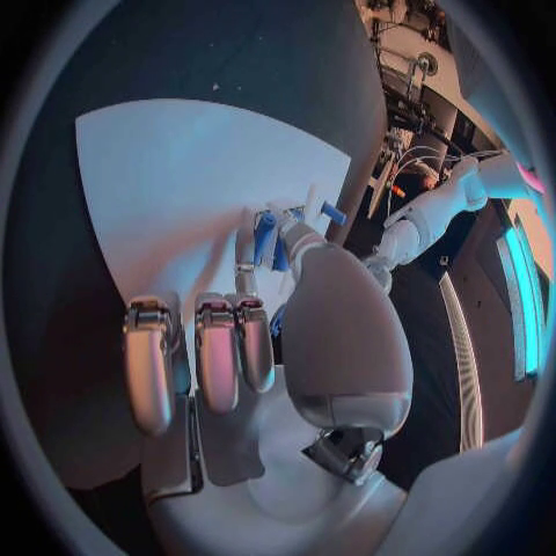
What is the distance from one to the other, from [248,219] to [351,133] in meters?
0.261

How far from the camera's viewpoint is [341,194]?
33.4cm

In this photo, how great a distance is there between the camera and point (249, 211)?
143 mm

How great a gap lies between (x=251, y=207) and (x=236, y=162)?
0.041 metres

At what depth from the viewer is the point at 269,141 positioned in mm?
119

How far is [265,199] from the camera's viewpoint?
15.3 centimetres

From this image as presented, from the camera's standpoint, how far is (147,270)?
0.288 ft

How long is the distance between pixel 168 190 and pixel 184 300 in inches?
3.15

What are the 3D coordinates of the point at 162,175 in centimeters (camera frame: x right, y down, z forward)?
(-6.6, -4.8, 7.1)

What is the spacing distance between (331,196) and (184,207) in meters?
0.284

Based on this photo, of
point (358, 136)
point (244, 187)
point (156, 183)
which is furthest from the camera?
point (358, 136)

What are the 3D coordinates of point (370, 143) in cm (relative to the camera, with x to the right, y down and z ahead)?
(28.2, -31.7, 34.6)

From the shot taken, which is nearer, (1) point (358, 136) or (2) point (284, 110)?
(2) point (284, 110)

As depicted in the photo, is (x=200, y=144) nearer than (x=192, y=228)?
Yes

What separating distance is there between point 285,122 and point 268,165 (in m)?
0.038

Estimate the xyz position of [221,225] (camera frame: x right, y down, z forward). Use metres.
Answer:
(-0.045, -0.035, 0.126)

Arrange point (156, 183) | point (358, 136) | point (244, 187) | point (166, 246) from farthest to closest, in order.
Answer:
point (358, 136), point (244, 187), point (166, 246), point (156, 183)

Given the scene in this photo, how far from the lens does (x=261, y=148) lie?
4.58 inches

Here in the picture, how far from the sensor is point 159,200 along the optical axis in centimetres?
7.6

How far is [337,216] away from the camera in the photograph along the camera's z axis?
0.246 m

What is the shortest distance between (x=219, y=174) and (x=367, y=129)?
1.330ft

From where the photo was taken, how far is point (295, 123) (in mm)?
129
